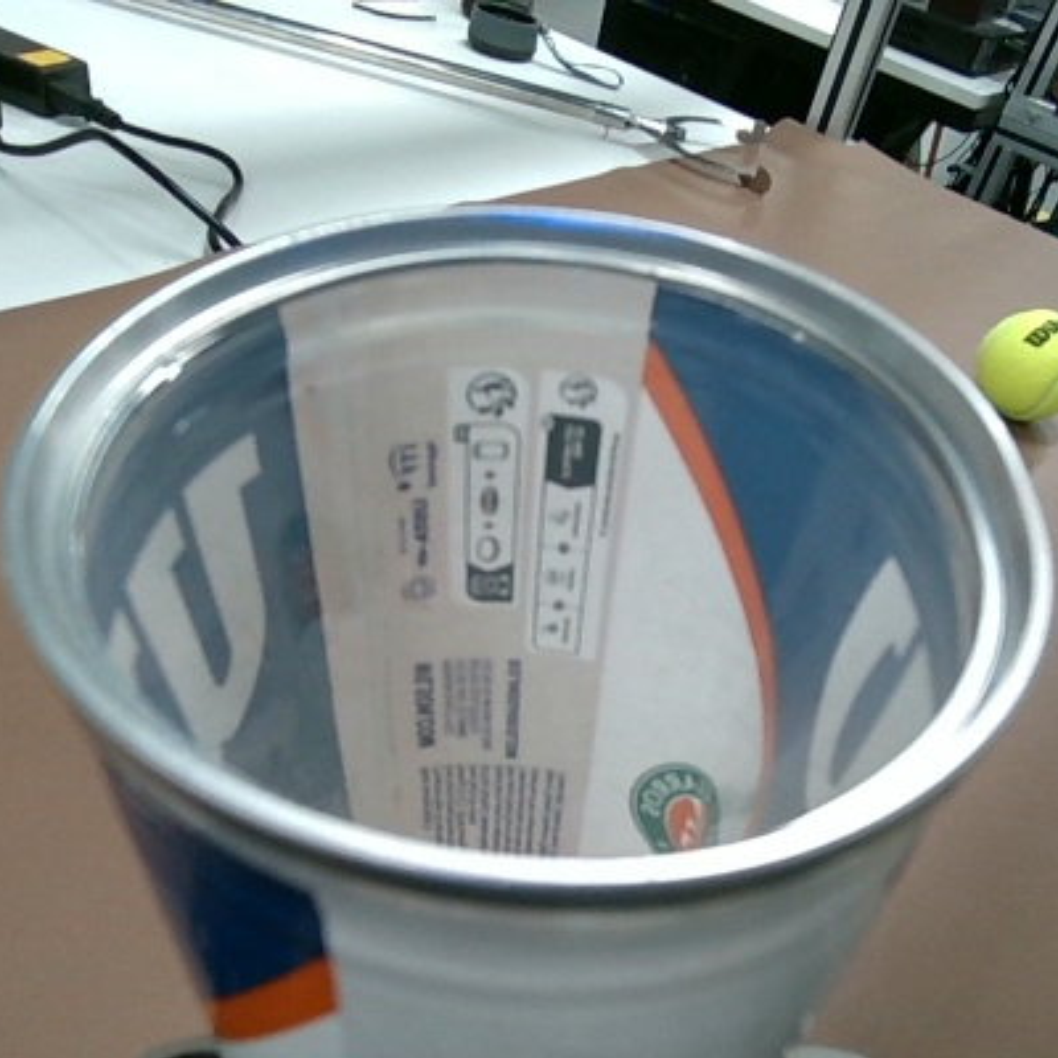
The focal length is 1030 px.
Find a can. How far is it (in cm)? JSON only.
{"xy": [530, 593], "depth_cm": 14.8}
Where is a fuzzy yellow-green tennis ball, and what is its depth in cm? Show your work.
Location: (1035, 355)
Opposite edges: (1034, 310), (1034, 419)
Size in pixels = 419 - 310 = 109 px
Real size: about 6.8 cm
Depth = focal length * real size / size in pixels = 1030 * 6.8 / 109 = 64.3 cm
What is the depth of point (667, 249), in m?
0.119
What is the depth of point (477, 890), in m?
0.069
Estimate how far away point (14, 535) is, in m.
0.082
